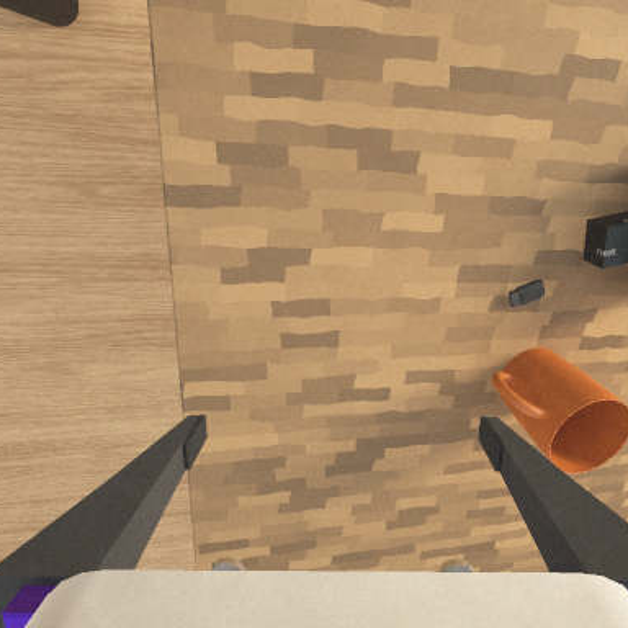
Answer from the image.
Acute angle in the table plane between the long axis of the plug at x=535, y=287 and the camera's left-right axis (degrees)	20
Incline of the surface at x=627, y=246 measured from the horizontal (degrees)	0
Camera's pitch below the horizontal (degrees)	63
